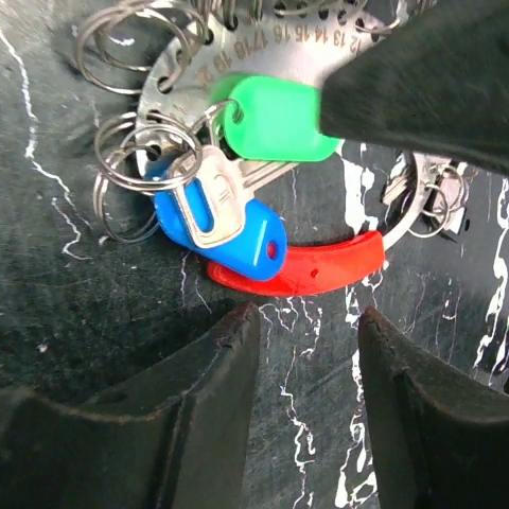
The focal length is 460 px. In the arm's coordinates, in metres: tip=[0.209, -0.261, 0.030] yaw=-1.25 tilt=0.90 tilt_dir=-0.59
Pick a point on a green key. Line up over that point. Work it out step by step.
Green key: at (275, 118)
Where the gripper would land: (290, 305)
Error right in the picture ≈ -0.009 m
Error up in the picture ≈ 0.061 m
Picture right, in the arm's axes = (cos(yaw), sin(yaw)) = (cos(-1.25), sin(-1.25)) = (0.315, -0.949)
Picture up, in the arm's axes = (-sin(yaw), cos(yaw)) = (0.949, 0.315)
Move = error right × picture right + error up × picture up = -0.009 × (0.315, -0.949) + 0.061 × (0.949, 0.315) = (0.055, 0.028) m
New position = tip + move = (0.209, -0.261) + (0.055, 0.028) = (0.264, -0.233) m
Length of the move = √(0.055² + 0.028²) = 0.062 m
Lined up before moving (within 0.02 m)? 0.062 ≥ 0.02, so no
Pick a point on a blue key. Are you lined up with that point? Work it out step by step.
Blue key: at (249, 239)
Where the gripper would land: (290, 305)
Error right in the picture ≈ -0.022 m
Error up in the picture ≈ 0.031 m
Picture right, in the arm's axes = (cos(yaw), sin(yaw)) = (cos(-1.25), sin(-1.25)) = (0.315, -0.949)
Picture up, in the arm's axes = (-sin(yaw), cos(yaw)) = (0.949, 0.315)
Move = error right × picture right + error up × picture up = -0.022 × (0.315, -0.949) + 0.031 × (0.949, 0.315) = (0.022, 0.031) m
New position = tip + move = (0.209, -0.261) + (0.022, 0.031) = (0.231, -0.230) m
Length of the move = √(0.022² + 0.031²) = 0.038 m
Lined up (within 0.02 m)? 0.038 ≥ 0.02, so no
